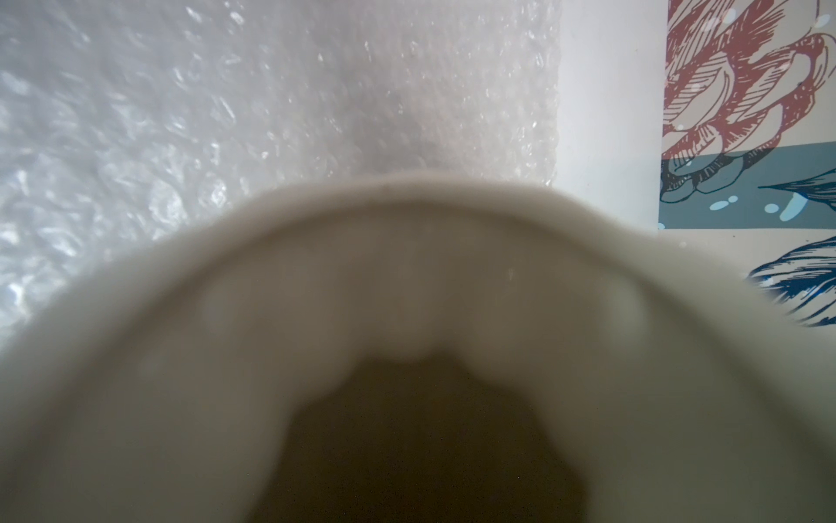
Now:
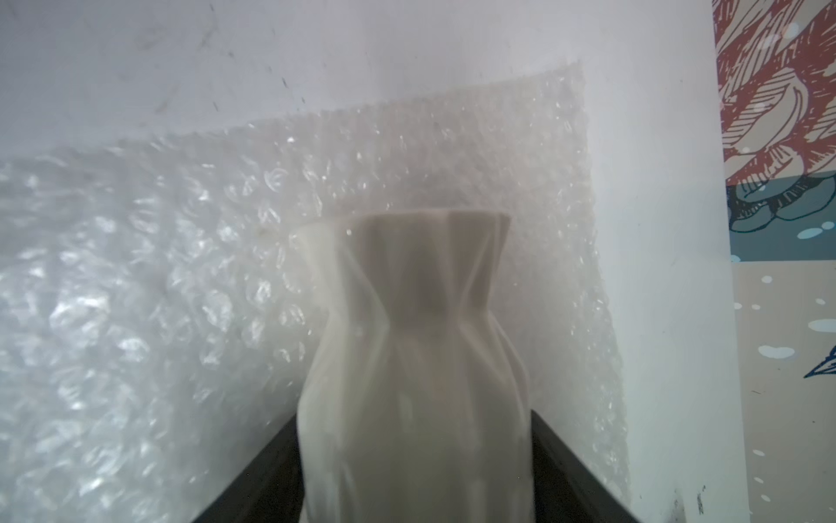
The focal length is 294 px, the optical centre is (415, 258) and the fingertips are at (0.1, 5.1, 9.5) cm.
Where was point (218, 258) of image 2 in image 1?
[162, 145]
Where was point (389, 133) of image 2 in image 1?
[354, 35]
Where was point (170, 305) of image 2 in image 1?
[104, 192]
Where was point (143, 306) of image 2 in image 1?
[69, 188]
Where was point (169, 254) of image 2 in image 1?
[99, 131]
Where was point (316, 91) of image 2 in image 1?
out of view
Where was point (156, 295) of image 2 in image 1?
[84, 177]
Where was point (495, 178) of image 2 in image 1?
[458, 105]
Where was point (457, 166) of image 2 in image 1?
[421, 86]
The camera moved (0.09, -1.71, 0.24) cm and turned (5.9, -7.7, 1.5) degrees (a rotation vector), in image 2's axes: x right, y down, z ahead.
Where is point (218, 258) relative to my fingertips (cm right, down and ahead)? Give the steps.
In image 1: (162, 145)
Lens distortion: small, but non-square pixels can throw off triangulation
Estimated depth ≈ 8.3 cm
Right of the camera = (x - centre x) × depth / focal length = (218 - 415) × 8.3 / 294 = -5.6 cm
Down from the camera = (y - centre y) × depth / focal length = (258 - 258) × 8.3 / 294 = 0.0 cm
From the fingertips = (right, down, depth) - fingertips = (-5.6, 0.0, 8.3) - (0.1, 5.1, 9.5) = (-5.7, -5.1, -1.2) cm
Is that point where the fingertips would close? no
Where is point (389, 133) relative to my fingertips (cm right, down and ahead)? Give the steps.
In image 1: (354, 35)
Lens distortion: small, but non-square pixels can throw off triangulation
Estimated depth ≈ 10.8 cm
Right of the camera ≈ -0.9 cm
Down from the camera ≈ -4.3 cm
From the fingertips = (right, down, depth) - fingertips = (-0.9, -4.3, 10.8) - (0.1, 5.1, 9.5) = (-1.0, -9.4, 1.3) cm
Is that point where the fingertips would close? no
